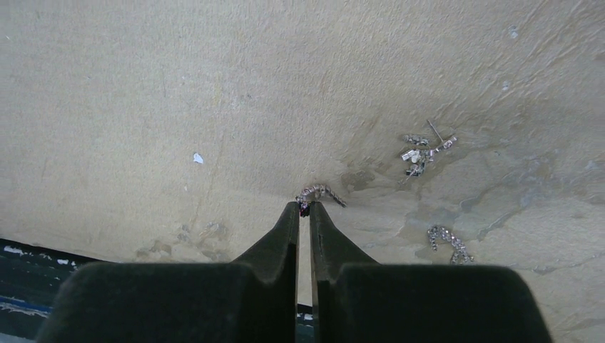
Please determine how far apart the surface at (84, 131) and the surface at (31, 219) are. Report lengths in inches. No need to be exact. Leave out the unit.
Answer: 4
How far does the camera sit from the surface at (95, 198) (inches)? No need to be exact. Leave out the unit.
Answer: 7
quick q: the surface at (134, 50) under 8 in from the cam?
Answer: Yep.
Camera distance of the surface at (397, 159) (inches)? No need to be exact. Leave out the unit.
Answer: 6
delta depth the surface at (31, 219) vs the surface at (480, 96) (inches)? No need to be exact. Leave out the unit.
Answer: 3
